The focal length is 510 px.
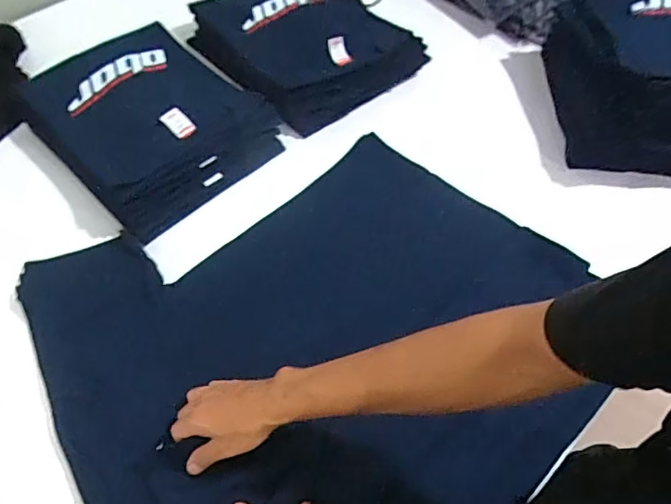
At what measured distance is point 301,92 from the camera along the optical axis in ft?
3.00

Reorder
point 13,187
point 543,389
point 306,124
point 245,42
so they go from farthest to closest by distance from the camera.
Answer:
point 245,42 → point 306,124 → point 13,187 → point 543,389

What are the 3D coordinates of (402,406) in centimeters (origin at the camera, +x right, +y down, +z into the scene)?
(6.1, 14.6, 47.9)

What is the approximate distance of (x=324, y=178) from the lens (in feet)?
2.82

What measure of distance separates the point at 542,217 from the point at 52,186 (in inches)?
39.65

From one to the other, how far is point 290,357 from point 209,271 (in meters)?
0.17

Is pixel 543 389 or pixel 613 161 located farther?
pixel 613 161

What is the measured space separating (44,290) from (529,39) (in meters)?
1.01

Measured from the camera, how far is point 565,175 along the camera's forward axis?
3.054 ft

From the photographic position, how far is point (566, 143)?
0.92 meters

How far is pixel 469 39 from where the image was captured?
1094 mm

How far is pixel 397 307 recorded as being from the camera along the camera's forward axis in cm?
79.2

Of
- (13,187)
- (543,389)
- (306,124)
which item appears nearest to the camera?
(543,389)

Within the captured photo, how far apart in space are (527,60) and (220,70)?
0.60m

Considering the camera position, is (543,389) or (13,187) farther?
(13,187)

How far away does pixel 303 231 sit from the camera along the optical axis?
0.81 metres

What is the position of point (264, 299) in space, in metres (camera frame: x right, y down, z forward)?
(-0.106, 0.071, 0.747)

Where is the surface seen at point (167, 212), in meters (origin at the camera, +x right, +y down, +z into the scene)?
(-0.253, -0.058, 0.754)

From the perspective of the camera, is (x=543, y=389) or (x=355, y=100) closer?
(x=543, y=389)

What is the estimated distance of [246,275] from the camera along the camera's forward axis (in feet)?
2.44

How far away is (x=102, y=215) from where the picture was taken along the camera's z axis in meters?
0.74

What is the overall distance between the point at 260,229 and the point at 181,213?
0.12 metres

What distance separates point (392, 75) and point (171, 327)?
61.8 centimetres
